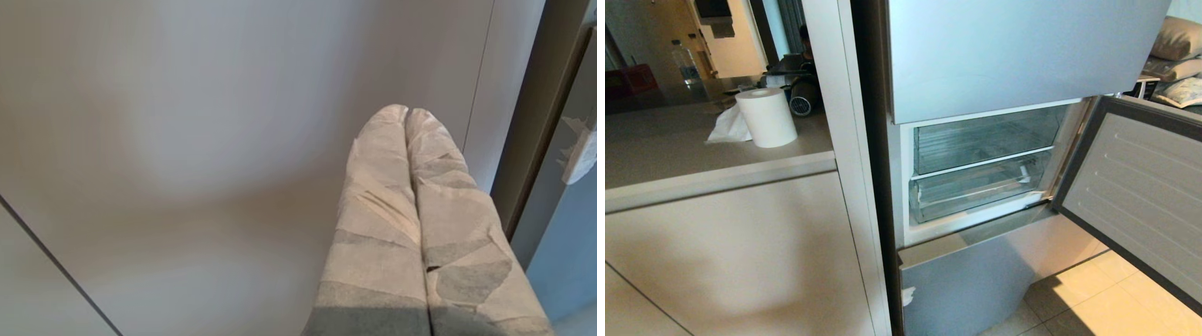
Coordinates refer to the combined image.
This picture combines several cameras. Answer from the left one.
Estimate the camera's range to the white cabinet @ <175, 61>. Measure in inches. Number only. 15.7
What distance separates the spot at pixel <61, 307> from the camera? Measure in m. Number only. 0.569
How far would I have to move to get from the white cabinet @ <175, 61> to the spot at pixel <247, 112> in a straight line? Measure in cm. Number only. 8.4
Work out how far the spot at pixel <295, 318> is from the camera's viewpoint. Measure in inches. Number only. 31.3
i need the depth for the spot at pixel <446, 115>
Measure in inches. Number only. 22.1
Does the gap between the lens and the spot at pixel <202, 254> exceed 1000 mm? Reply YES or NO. NO
